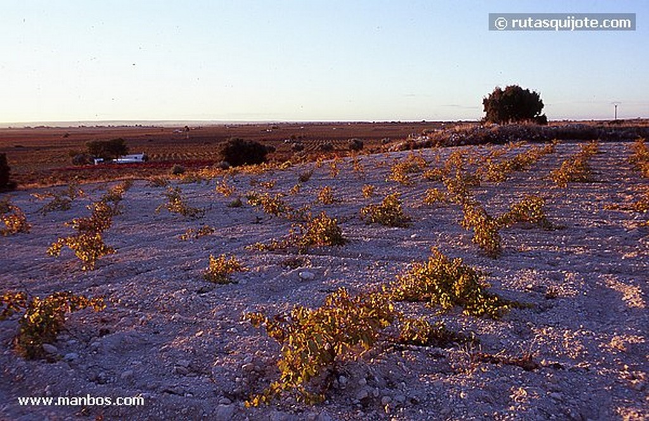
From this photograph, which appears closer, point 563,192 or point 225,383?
point 225,383

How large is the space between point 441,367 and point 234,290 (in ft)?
8.73

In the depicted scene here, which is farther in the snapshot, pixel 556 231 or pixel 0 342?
pixel 556 231

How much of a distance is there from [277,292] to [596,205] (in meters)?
6.83

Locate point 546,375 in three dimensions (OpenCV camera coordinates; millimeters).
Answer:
(1629, 1206, 3807)

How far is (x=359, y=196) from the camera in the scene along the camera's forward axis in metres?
12.4

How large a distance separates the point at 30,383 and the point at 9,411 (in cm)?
37

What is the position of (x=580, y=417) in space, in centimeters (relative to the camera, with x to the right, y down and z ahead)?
(165, 134, 335)

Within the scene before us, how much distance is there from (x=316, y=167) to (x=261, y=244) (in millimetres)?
10901

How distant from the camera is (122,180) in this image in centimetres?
2075

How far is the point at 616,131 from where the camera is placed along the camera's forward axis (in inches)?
856

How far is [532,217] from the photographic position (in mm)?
8281

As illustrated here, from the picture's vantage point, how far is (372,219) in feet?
29.9

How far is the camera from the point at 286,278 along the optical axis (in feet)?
20.2

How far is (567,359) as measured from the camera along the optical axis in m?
4.03

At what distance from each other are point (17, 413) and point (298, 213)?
6.54m

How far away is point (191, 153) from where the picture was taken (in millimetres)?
51562

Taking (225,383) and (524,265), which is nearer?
(225,383)

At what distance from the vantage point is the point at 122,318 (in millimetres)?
5113

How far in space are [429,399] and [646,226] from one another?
19.8 ft

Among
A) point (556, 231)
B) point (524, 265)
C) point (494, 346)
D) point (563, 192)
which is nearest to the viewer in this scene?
point (494, 346)

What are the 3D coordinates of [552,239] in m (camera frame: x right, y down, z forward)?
(3.29, 0.42, 7.47)

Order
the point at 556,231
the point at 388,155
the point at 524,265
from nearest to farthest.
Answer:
the point at 524,265 < the point at 556,231 < the point at 388,155
